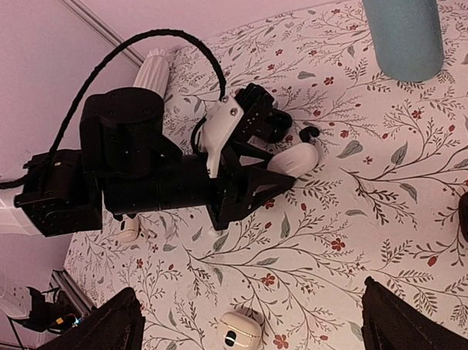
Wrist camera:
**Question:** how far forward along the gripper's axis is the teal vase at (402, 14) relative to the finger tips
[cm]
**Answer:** 19.2 centimetres

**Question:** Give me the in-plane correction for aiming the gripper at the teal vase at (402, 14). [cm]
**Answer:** 15.9 centimetres right, 14.4 centimetres up

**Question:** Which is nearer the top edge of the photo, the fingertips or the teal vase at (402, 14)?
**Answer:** the teal vase at (402, 14)

